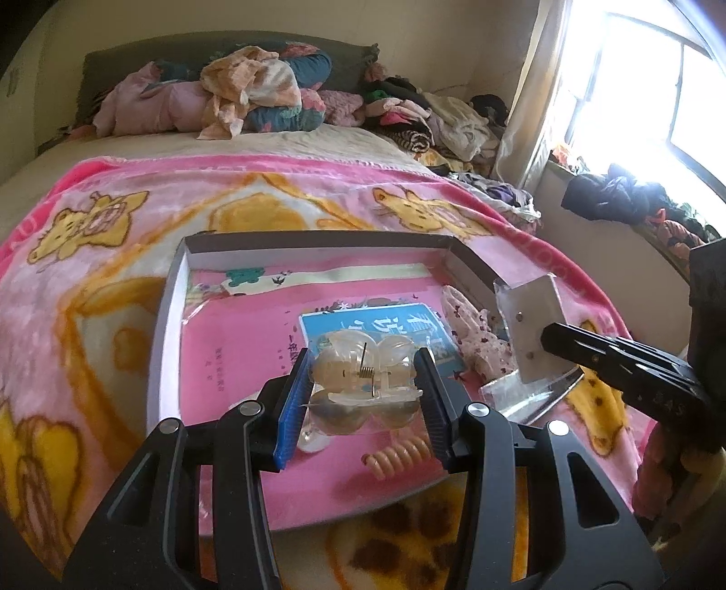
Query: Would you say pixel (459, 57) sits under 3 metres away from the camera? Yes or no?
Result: yes
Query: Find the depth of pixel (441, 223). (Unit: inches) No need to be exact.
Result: 18
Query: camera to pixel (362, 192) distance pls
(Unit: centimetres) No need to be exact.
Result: 48
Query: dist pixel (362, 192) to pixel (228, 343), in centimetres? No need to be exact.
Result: 38
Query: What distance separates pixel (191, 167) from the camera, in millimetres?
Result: 414
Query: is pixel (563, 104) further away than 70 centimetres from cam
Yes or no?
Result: yes
